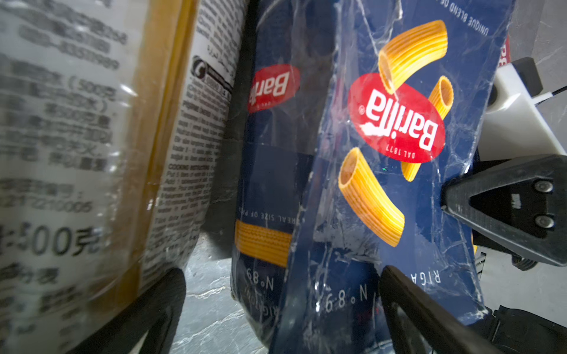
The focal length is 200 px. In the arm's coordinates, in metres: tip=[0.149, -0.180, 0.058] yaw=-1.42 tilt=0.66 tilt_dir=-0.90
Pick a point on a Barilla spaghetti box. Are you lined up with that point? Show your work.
Barilla spaghetti box: pixel (404, 92)
Going straight down, the gripper lands at: (283, 281)
Offset right in the picture ≈ 0.056 m
Offset up in the picture ≈ 0.084 m
Picture right, in the arm's axes = (cos(yaw), sin(yaw)) = (cos(-1.42), sin(-1.42)) = (0.150, -0.989)
Picture up, in the arm's axes = (-sin(yaw), cos(yaw)) = (0.989, 0.150)
Move = offset right × picture right + offset up × picture up = 0.056 × (0.150, -0.989) + 0.084 × (0.989, 0.150) = (0.091, -0.043) m
Goal = tip + move = (0.149, -0.180) + (0.091, -0.043) = (0.240, -0.223) m
Distance to move = √(0.091² + (-0.043)²) = 0.101 m
Lined up (within 0.02 m)? 0.101 ≥ 0.02, so no
